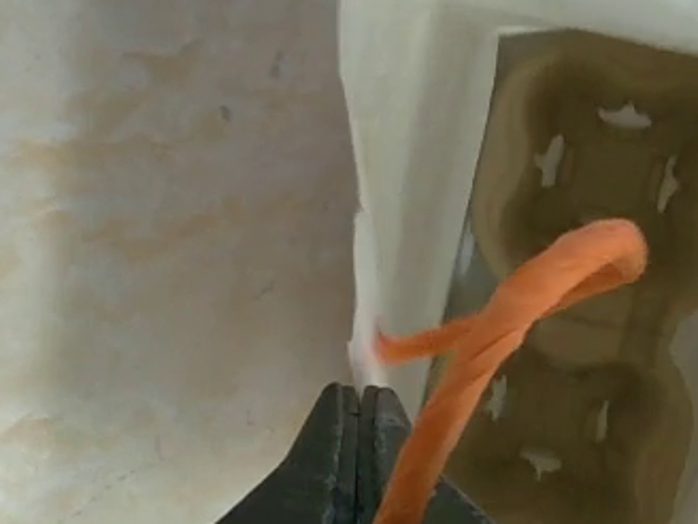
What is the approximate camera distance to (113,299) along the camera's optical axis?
12.30 inches

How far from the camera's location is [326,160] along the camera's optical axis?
35.3 cm

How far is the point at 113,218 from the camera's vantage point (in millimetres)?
305

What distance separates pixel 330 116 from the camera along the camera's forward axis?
1.148 feet

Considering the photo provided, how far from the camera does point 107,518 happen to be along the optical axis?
33.3cm

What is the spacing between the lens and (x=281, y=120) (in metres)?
0.34

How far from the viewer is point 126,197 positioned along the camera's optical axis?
0.31 meters

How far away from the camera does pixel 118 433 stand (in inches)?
12.84

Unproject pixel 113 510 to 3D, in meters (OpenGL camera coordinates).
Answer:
(-0.086, -0.090, -0.334)

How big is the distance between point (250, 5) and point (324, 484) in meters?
0.25

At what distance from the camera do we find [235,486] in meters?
0.36

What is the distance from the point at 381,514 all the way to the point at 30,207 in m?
0.23

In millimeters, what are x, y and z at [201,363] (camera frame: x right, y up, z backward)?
(-55, -38, -341)

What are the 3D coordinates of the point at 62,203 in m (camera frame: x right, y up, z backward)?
(-0.091, 0.018, -0.294)
